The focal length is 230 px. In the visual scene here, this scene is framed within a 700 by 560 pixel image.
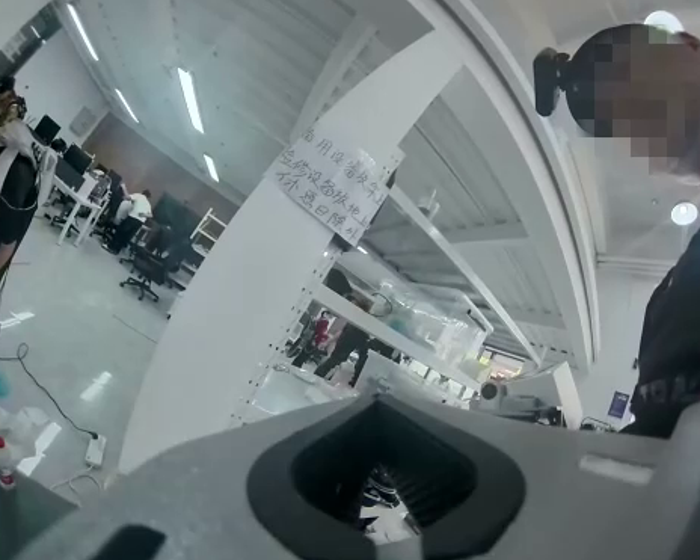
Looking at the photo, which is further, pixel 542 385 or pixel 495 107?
pixel 495 107

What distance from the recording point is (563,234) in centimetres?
141.6

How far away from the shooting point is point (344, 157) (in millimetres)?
597

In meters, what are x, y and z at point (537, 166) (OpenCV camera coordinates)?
(1.229, -0.772, 1.146)

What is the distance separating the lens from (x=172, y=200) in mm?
4175

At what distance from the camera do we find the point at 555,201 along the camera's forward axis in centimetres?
130.6

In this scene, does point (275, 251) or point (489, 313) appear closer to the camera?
point (275, 251)

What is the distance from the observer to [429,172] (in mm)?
2003

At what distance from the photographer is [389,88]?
64.5cm

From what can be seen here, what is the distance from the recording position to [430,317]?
3.708 feet

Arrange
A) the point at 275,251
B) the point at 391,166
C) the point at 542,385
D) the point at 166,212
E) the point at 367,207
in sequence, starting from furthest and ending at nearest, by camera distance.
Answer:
1. the point at 166,212
2. the point at 391,166
3. the point at 367,207
4. the point at 275,251
5. the point at 542,385

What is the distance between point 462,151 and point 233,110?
3022 mm

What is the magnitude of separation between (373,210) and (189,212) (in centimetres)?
527.1

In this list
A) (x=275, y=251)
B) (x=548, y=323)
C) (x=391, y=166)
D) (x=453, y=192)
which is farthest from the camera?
(x=548, y=323)

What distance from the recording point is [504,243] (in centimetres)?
186.7

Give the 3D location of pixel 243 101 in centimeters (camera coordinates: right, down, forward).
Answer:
(-136.8, -224.0, 235.3)

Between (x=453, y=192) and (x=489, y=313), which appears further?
(x=453, y=192)

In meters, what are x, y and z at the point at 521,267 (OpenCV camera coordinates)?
(2.102, -0.165, 2.374)

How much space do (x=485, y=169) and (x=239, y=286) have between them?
6.502 feet

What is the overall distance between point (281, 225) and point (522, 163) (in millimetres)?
1459

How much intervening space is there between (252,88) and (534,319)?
193.36 inches

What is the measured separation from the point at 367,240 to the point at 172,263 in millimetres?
4527

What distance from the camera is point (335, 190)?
1.941ft
